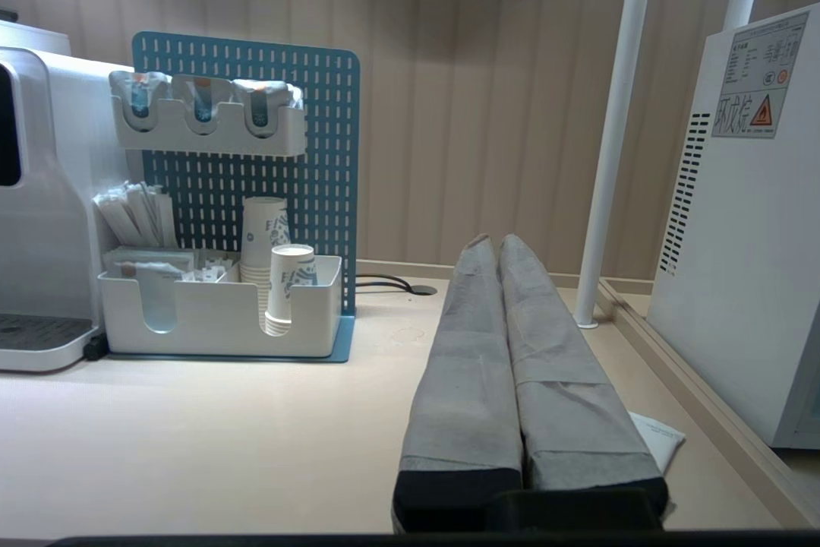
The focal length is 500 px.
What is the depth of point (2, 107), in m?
0.52
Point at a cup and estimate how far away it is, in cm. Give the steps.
Location: (266, 210)
Edge pixels: (264, 270), (267, 197)
Size in pixels = sqrt((267 - 264)**2 + (270 - 197)**2) = 73 px
Physical size ~ 9.7 cm
Distance from the camera = focal length * physical size / size in pixels = 500 * 9.7 / 73 = 66.4 cm
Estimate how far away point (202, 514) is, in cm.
39.6
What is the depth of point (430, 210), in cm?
99.8
